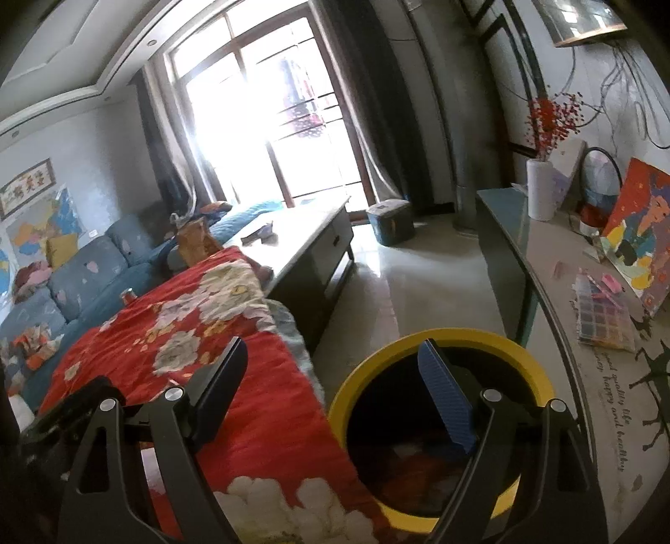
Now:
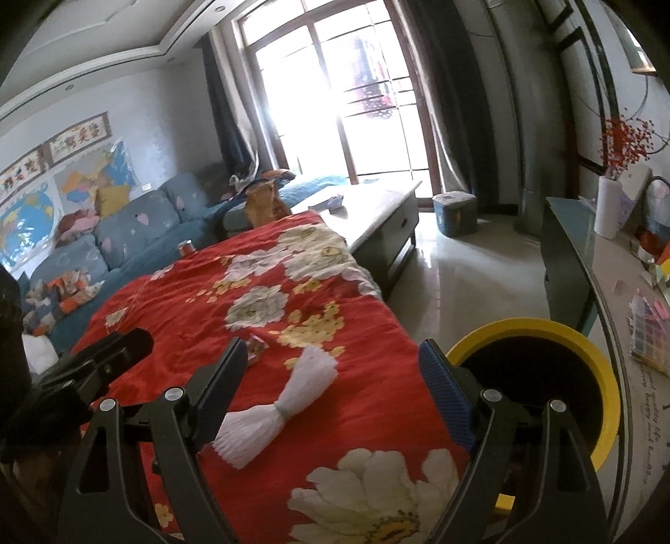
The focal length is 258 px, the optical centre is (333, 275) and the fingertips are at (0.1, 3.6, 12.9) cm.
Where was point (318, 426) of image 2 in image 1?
[215, 456]
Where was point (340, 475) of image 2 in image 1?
[230, 498]
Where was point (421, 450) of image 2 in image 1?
[297, 478]
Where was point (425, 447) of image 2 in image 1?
[300, 476]
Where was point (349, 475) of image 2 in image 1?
[236, 498]
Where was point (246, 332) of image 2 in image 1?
[166, 377]
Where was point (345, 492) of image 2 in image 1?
[236, 513]
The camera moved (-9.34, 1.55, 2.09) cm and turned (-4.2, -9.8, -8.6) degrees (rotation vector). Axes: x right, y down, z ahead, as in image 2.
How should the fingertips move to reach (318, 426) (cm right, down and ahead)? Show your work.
Same point in image 1: (215, 456)
Lens distortion: too large to triangulate
Depth ≈ 19.6 cm
Right of the camera ≈ -1.3 cm
Down from the camera ≈ 13.1 cm
Offset = (right, down, depth) - fingertips = (-1.3, 13.1, 19.6) - (0.1, 3.6, 12.9) = (-1.4, 9.5, 6.7) cm
Would closing now pinch that exact spot? no
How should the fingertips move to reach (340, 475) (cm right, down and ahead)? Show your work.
Same point in image 1: (230, 498)
Lens distortion: too large to triangulate
Depth ≈ 15.1 cm
Right of the camera ≈ 0.5 cm
Down from the camera ≈ 15.1 cm
Offset = (right, down, depth) - fingertips = (0.5, 15.1, 15.1) - (0.1, 3.6, 12.9) = (0.4, 11.5, 2.2) cm
Would closing now pinch that exact spot? no
